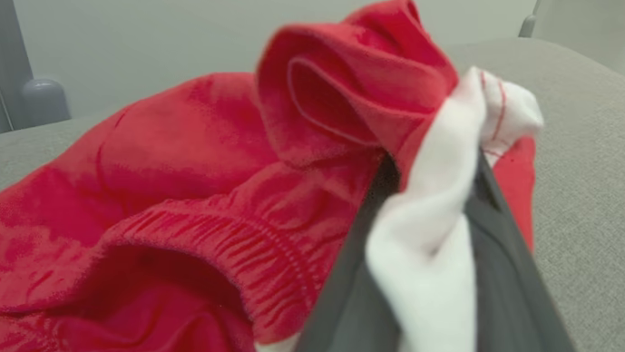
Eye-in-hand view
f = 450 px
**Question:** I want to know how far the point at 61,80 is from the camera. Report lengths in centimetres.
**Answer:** 59.5 centimetres.

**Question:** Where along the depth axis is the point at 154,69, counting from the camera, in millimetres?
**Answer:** 636 millimetres.

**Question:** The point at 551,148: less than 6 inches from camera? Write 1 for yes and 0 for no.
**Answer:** 0

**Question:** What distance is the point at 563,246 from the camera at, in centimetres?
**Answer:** 26.1 centimetres.

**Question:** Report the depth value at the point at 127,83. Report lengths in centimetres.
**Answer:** 63.2 centimetres.

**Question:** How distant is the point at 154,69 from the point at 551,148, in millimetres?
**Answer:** 516 millimetres.

